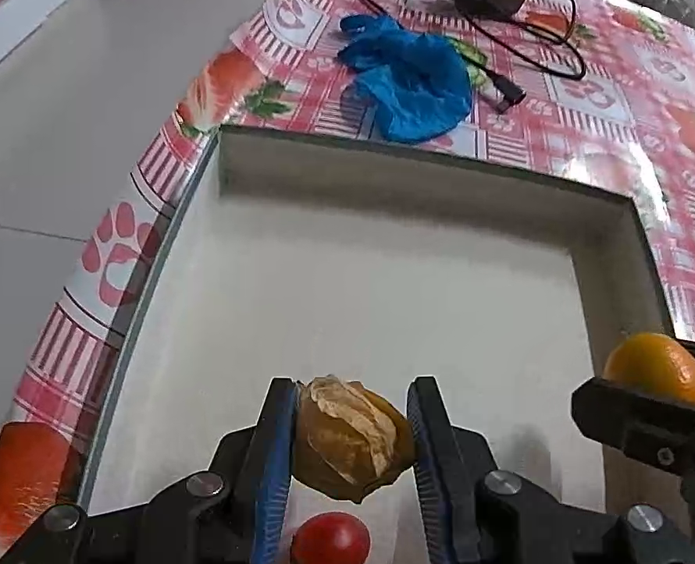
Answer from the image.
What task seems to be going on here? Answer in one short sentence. A robot gripper seems to be picking up or placing small produce in a shallow white box.
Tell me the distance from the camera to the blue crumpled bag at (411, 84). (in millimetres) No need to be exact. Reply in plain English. Its depth is about 288 millimeters.
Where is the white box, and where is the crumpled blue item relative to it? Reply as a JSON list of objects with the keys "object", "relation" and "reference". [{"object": "white box", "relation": "on", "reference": "patterned tablecloth"}, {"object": "crumpled blue item", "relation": "next to", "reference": "white box"}]
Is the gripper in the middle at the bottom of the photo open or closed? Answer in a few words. Partly open, around a papery brown object
